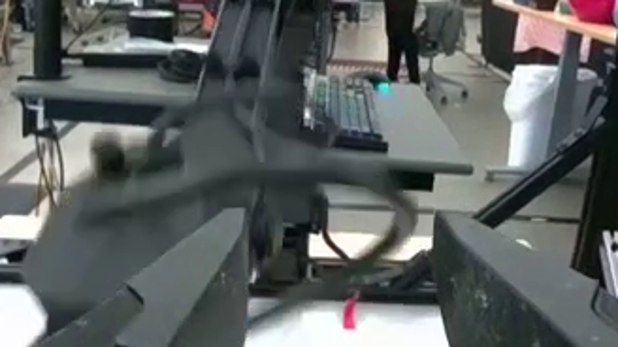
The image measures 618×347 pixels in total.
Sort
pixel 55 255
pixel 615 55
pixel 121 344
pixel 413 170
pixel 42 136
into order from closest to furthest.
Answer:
pixel 121 344 → pixel 55 255 → pixel 615 55 → pixel 413 170 → pixel 42 136

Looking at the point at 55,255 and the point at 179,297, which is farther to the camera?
the point at 55,255

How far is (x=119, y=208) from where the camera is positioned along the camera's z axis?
0.221 meters

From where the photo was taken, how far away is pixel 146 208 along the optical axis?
0.224 metres

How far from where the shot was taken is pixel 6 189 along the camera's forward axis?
9.320ft

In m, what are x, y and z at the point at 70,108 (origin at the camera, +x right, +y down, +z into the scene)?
(-0.398, -0.108, 0.997)

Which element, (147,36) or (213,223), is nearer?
(213,223)

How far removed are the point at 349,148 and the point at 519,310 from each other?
953 millimetres

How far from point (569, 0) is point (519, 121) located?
0.920 m

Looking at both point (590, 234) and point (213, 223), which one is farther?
point (590, 234)

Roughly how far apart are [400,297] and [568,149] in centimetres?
24.7

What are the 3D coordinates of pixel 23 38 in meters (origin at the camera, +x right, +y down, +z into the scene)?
(-2.354, -1.109, 4.866)

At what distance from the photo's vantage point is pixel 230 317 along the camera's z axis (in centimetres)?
8.5

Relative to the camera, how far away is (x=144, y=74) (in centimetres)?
109.9

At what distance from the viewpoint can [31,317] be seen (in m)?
0.638

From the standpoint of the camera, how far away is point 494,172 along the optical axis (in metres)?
3.388

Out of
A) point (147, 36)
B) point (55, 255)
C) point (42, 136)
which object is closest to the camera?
point (55, 255)

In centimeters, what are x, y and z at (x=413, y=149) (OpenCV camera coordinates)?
(17.7, -4.1, 104.8)

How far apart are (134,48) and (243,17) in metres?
0.838

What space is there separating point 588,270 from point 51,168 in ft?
3.127

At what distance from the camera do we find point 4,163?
3127mm

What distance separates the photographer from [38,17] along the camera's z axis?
39.05 inches

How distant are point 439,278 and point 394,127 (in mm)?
1085
